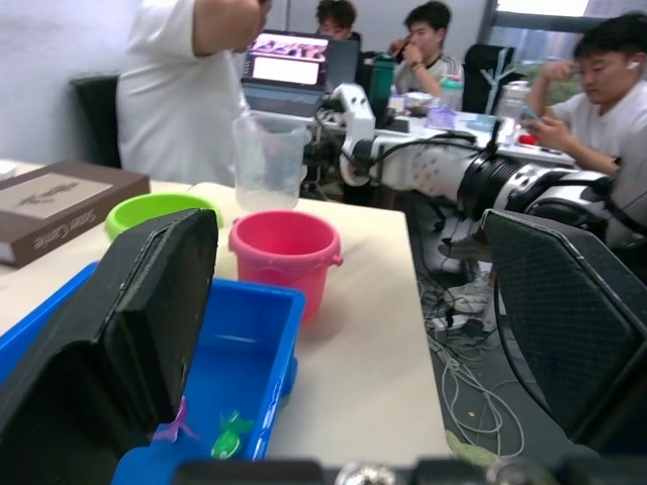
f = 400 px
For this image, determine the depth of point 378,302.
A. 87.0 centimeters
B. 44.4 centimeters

B

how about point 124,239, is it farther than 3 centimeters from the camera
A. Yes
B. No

A

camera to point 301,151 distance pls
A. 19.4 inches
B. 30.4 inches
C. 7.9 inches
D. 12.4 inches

A

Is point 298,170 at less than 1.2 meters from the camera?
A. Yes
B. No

A

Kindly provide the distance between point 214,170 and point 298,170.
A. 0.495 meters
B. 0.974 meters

A

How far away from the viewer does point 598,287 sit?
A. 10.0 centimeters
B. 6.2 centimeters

B

